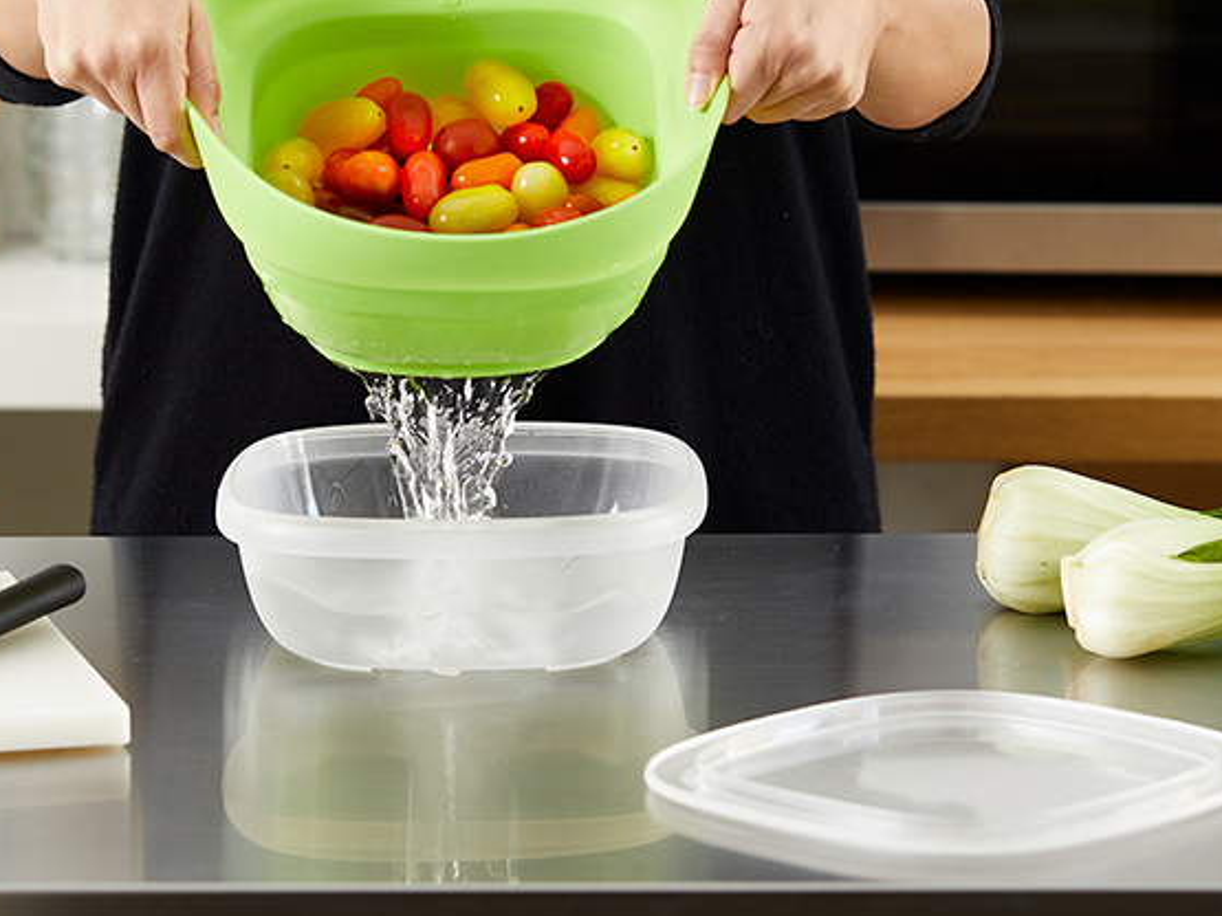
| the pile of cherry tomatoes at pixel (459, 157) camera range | 1472 millimetres |
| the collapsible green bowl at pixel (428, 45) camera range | 1556 millimetres |
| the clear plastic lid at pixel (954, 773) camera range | 1284 millimetres |
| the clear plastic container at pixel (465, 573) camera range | 1364 millimetres |
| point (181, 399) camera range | 1831 millimetres |
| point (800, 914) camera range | 1187 millimetres |
